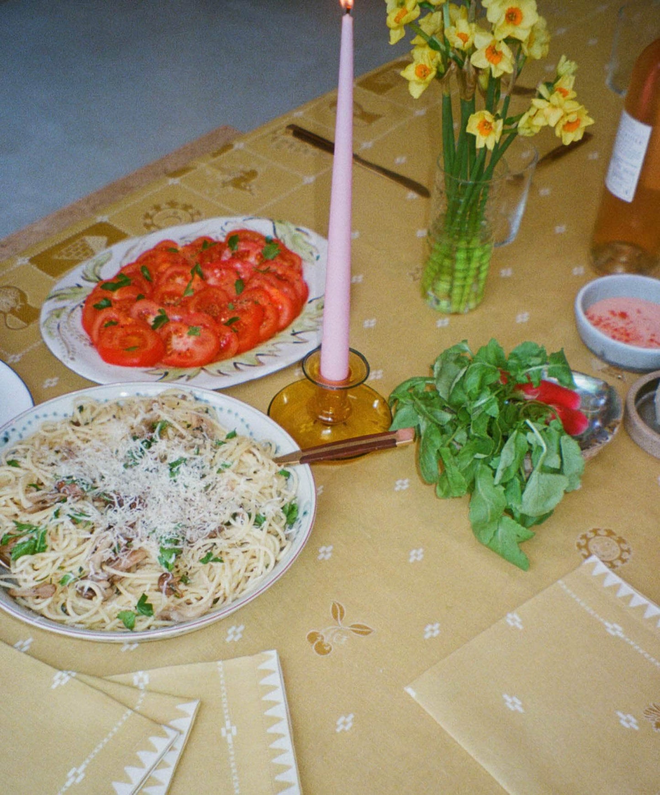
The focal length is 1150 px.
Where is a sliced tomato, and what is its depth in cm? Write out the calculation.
Location: (129, 344)
Edges: (97, 339), (164, 350)
Apparent size = √((164 - 97)² + (350 - 339)²) = 68 px
Actual size ≈ 6.9 cm
Distance = focal length · actual size / apparent size = 1150 · 6.9 / 68 = 116.7 cm
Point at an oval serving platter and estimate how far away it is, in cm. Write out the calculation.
Location: (207, 376)
Edges: (39, 324), (321, 293)
Apparent size = √((321 - 39)² + (324 - 293)²) = 284 px
Actual size ≈ 29.7 cm
Distance = focal length · actual size / apparent size = 1150 · 29.7 / 284 = 120.3 cm
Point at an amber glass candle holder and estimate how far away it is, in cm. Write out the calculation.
Location: (330, 404)
Edges: (268, 410), (386, 400)
Apparent size = √((386 - 268)² + (410 - 400)²) = 118 px
Actual size ≈ 11.6 cm
Distance = focal length · actual size / apparent size = 1150 · 11.6 / 118 = 113.1 cm
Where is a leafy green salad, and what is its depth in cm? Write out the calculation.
Location: (496, 437)
Edges: (461, 342), (528, 567)
Apparent size = √((528 - 461)² + (567 - 342)²) = 235 px
Actual size ≈ 20.5 cm
Distance = focal length · actual size / apparent size = 1150 · 20.5 / 235 = 100.3 cm
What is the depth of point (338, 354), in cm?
104.3
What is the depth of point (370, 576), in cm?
100.9
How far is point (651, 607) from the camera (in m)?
0.98
